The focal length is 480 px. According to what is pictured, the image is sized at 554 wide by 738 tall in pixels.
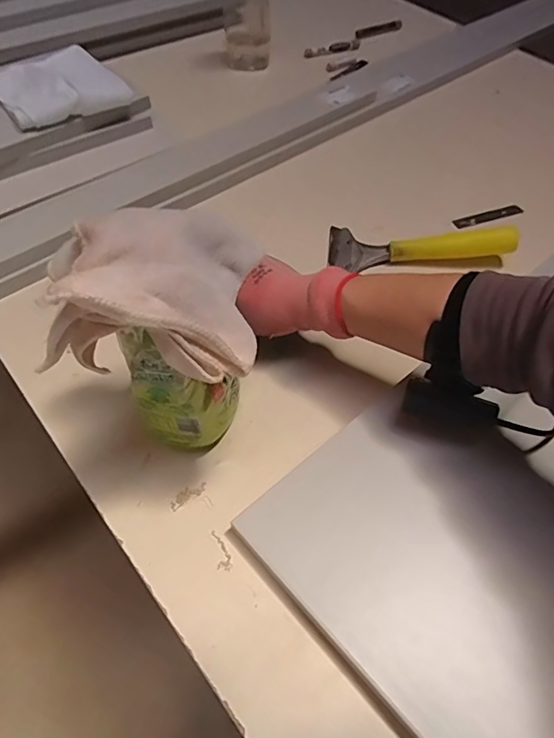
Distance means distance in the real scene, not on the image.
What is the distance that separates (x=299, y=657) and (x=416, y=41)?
4.360 ft

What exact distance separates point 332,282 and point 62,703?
3.302ft

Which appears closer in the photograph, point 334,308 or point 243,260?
point 243,260

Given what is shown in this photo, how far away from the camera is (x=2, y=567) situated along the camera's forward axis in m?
1.107

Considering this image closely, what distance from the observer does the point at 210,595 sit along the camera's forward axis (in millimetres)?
340

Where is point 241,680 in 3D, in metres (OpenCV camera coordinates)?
(-0.024, 0.209, 0.306)

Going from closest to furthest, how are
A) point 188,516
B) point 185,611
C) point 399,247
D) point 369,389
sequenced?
point 185,611
point 188,516
point 369,389
point 399,247

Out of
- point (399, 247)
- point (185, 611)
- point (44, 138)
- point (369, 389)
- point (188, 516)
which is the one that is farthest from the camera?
point (44, 138)

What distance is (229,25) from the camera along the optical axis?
866 millimetres

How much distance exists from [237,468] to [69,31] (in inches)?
32.15

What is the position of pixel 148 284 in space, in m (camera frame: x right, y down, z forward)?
(-0.067, -0.044, 0.260)

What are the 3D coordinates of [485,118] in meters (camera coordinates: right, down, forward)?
(0.438, -0.521, 1.019)

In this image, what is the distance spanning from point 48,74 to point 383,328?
23.08 inches

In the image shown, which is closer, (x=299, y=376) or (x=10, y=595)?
(x=299, y=376)

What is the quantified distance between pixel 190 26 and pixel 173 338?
2.843 feet

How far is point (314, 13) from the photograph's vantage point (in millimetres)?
1263

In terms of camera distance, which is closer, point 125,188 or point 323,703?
point 323,703

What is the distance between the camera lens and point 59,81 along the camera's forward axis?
0.638 meters

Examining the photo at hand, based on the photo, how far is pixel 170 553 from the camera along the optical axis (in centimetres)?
35.8

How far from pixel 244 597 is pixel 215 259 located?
238 mm

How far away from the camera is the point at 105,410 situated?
0.434m

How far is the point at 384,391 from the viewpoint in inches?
17.73

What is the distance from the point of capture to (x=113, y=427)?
426 millimetres
